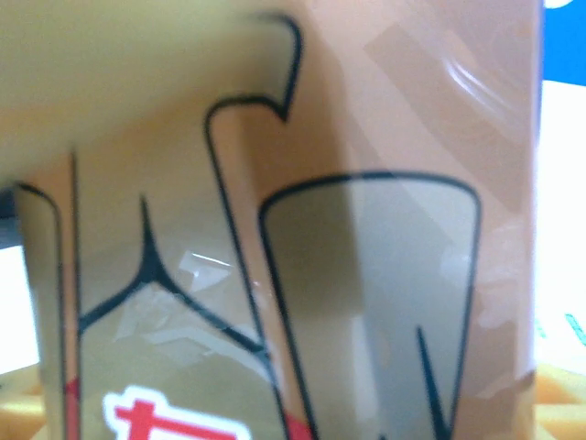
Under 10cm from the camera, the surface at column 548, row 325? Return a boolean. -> false
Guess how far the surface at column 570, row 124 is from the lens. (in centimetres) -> 40.3cm
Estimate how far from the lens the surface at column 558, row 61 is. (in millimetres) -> 375mm
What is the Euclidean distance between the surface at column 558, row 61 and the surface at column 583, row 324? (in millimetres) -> 271mm
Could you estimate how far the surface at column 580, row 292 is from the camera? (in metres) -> 0.296m
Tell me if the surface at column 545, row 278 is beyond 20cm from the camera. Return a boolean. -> true
